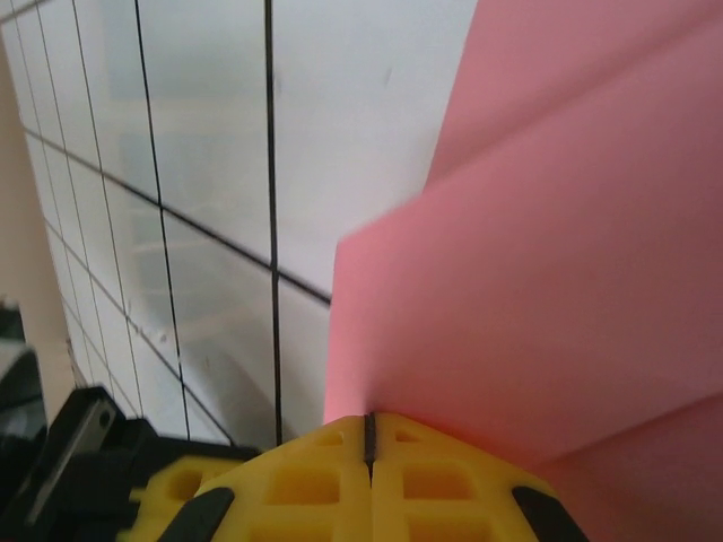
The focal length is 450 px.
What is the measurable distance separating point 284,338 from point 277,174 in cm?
5.4

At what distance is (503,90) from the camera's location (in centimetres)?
7.4

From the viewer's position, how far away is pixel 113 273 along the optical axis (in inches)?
12.49

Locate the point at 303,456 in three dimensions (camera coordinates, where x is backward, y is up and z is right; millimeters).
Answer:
(-73, -30, -9)

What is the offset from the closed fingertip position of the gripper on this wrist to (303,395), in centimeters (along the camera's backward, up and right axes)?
(-5.5, -0.5, -2.1)

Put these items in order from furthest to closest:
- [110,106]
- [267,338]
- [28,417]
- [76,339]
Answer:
[76,339]
[110,106]
[267,338]
[28,417]

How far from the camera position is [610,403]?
0.07 meters

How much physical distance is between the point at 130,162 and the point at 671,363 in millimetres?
245

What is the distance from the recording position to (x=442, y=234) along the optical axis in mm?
87

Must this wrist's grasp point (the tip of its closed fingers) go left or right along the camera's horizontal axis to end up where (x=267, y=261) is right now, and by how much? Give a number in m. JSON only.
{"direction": "left", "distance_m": 0.033}

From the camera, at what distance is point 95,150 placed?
277 millimetres

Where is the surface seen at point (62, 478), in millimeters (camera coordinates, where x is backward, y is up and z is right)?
(-135, -62, -91)

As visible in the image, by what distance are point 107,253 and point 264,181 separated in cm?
23.5

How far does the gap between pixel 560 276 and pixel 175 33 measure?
157mm

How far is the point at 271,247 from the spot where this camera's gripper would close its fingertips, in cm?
7.2

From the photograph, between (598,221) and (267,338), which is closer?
(598,221)

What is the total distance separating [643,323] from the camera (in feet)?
0.21

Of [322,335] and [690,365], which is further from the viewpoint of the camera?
[322,335]

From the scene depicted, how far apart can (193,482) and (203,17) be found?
0.15m

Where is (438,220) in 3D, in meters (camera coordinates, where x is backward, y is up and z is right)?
(-0.087, 0.011, 0.015)

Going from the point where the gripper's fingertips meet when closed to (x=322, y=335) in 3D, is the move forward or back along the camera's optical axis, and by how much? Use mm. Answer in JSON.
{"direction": "forward", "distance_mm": 38}

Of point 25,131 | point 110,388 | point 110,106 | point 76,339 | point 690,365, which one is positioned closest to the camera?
point 690,365

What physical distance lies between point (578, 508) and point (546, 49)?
7.8cm

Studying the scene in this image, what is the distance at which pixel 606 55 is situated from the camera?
6.1cm

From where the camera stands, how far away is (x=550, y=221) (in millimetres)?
72

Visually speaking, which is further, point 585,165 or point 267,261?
point 267,261

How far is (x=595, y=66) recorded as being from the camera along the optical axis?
6.3cm
